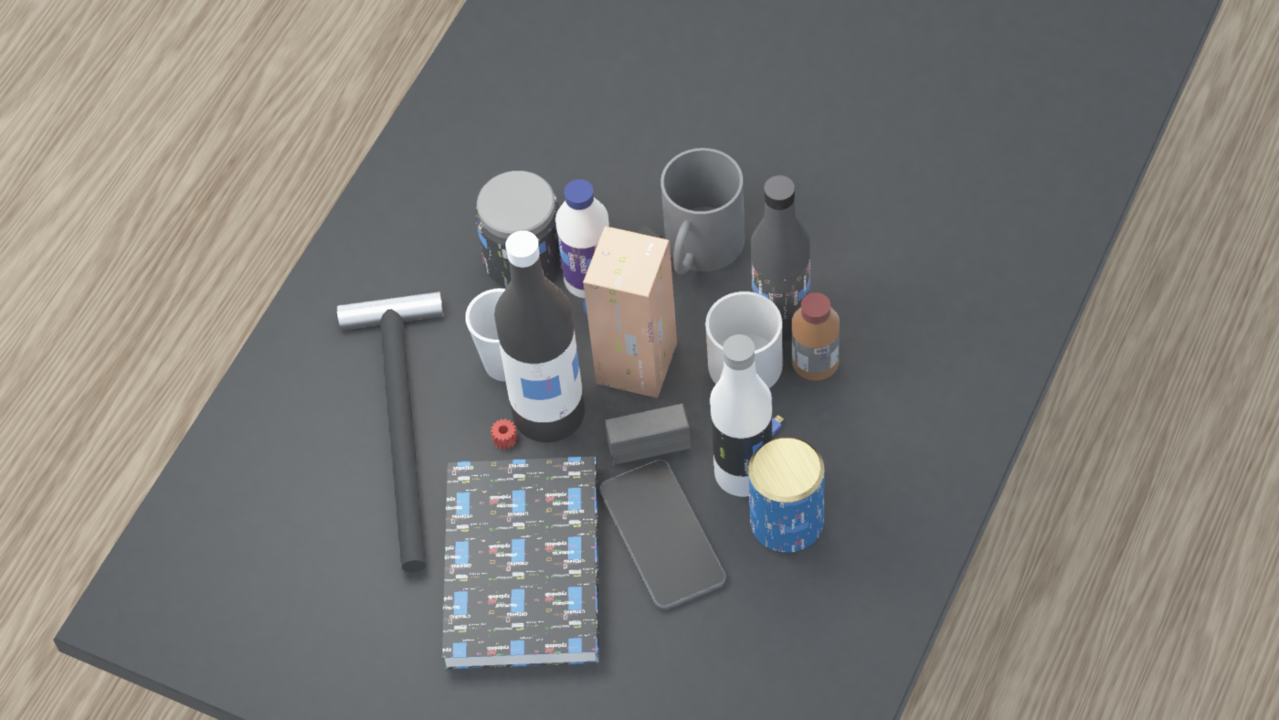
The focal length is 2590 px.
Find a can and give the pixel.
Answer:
[787, 494]

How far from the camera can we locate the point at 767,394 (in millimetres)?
2530

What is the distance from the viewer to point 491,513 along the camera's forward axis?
8.581 feet

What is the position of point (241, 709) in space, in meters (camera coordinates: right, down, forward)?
(-0.390, 0.342, 2.539)

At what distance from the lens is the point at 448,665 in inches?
100.35

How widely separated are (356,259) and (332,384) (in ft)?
0.53

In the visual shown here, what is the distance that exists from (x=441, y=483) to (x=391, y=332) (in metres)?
0.18

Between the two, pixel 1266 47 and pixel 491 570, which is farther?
pixel 1266 47

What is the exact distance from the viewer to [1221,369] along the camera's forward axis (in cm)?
339.6

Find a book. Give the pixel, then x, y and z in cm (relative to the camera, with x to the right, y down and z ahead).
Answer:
(521, 563), at (-11.8, 20.2, 258.2)

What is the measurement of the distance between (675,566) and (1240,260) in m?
1.23

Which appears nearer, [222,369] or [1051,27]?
[1051,27]

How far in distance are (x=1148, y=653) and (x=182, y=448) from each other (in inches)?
48.38

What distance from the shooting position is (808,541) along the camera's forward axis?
8.495 feet

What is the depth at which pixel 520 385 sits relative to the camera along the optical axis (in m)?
2.60

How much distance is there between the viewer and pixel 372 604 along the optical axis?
8.512 ft

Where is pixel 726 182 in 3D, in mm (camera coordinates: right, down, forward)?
(94, -191, 2782)

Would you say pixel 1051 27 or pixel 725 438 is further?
pixel 1051 27

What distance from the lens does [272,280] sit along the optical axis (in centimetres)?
355.8
